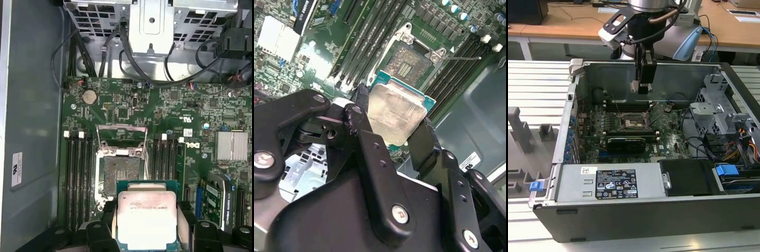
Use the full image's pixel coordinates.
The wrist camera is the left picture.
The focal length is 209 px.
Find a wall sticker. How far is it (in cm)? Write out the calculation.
Position in the image: (17, 169)
Opposite edges: (16, 185), (17, 153)
Size in pixels = sqrt((17 - 16)**2 + (185 - 153)**2) = 32 px
Physical size ~ 3.0 cm
Depth = focal length * physical size / size in pixels = 209 * 3.0 / 32 = 19.6 cm
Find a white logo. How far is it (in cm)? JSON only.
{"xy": [195, 145], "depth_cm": 30.6}
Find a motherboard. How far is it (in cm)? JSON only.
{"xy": [179, 113], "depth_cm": 30.6}
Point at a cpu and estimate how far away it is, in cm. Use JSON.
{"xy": [147, 218], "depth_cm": 15.2}
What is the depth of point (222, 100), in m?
0.308
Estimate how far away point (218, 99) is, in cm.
30.8
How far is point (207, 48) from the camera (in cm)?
32.4
